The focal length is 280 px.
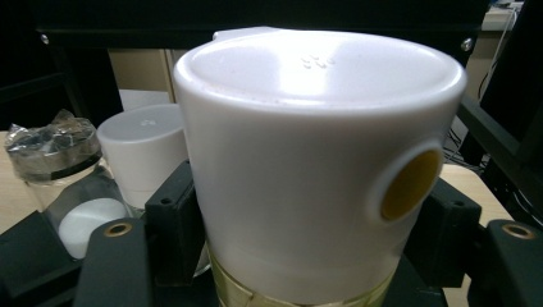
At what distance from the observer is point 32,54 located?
3.922ft

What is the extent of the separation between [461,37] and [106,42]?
307 millimetres

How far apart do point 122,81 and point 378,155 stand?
194.5 cm

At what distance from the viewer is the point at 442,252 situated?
0.222 ft

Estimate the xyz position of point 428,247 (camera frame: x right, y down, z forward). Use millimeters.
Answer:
(40, 24, 71)

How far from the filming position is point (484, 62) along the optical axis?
1291 millimetres

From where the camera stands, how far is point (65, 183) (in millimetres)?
200

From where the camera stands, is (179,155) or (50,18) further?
(50,18)

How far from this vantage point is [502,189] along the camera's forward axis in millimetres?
1142

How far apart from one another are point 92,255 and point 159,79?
1.762 m

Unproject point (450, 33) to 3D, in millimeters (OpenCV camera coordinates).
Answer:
(131, -88, 202)

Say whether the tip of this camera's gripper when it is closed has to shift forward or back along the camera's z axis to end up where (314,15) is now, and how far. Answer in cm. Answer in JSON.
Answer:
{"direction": "forward", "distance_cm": 10.5}

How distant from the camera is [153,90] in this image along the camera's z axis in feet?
5.512

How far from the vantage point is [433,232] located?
0.226 feet

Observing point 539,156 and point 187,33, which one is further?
point 187,33

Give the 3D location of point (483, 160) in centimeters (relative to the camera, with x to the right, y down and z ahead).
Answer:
(88.5, 2.9, 115.1)

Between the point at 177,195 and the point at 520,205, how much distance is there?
1514 mm

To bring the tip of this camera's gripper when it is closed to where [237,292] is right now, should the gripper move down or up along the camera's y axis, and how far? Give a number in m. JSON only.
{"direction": "down", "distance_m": 0.025}

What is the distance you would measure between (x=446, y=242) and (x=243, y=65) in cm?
6.3

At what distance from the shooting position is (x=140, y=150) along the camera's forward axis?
6.06 inches

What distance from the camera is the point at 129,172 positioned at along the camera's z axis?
161 mm

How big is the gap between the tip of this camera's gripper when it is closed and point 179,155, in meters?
0.082

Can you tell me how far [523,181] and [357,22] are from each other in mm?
151

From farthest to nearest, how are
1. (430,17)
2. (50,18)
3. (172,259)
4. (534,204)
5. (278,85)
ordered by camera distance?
(50,18), (430,17), (534,204), (172,259), (278,85)

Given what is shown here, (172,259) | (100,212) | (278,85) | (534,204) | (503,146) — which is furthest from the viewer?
(100,212)

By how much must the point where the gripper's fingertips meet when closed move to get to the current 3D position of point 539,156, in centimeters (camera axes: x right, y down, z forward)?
(10.7, -0.5, 0.7)

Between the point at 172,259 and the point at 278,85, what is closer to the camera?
the point at 278,85
